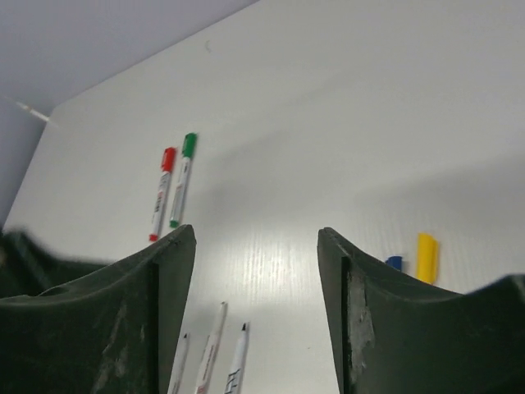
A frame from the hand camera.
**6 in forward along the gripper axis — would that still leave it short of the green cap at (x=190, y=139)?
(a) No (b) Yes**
b

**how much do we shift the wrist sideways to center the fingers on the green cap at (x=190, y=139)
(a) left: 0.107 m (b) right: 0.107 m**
a

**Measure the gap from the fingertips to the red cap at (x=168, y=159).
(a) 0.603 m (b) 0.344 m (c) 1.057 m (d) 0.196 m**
b

